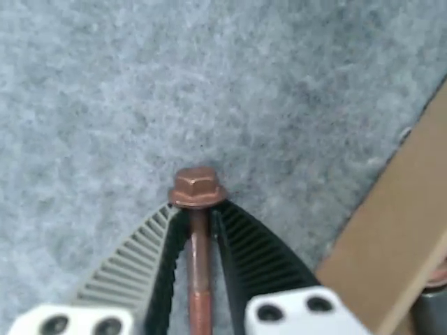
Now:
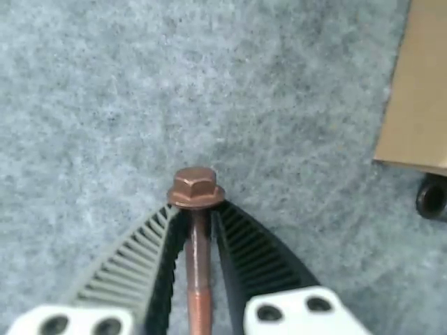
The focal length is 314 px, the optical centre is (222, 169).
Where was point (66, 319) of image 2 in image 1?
on the gripper
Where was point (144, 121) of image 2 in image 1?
[71, 214]
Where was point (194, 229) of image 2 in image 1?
moved
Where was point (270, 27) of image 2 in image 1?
[246, 157]
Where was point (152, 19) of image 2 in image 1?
[116, 105]
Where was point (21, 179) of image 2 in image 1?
out of view
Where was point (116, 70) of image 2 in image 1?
[54, 148]
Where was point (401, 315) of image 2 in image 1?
out of view
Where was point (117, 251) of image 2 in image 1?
on the gripper
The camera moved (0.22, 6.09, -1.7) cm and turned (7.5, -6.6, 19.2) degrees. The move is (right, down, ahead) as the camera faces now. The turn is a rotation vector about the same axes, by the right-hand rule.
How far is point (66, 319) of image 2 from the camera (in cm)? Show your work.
In image 1: it moves with the camera, so can't triangulate
Depth ~ 6.9 cm
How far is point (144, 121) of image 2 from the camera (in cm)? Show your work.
In image 1: (71, 214)
Lens distortion: small
With the camera's turn undone = (71, 214) rotated by (-7.5, 6.6, -19.2) degrees = (138, 295)
Disparity in y = 295 - 121 = 174 px
Pixels from centre = 295 - 169 = 126 px
Depth = (focal length * move down - pixels from centre * move ahead) / disparity = (314 * 6.09 - 126 * (-1.7)) / 174 = (1912.26 - (-214.2)) / 174 = 2126.46 / 174 = 12.2 cm
